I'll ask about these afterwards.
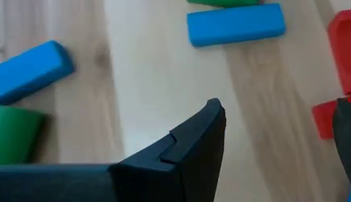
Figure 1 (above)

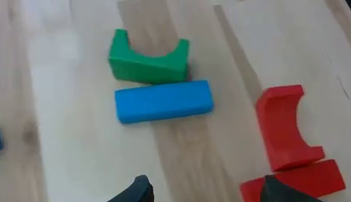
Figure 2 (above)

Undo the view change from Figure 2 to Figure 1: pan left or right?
right

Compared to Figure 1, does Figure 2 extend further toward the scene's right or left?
right

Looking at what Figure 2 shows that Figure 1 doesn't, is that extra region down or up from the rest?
up

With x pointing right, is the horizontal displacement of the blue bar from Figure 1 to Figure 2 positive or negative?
negative

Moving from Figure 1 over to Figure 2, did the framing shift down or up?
up

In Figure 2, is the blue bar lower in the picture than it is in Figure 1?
yes

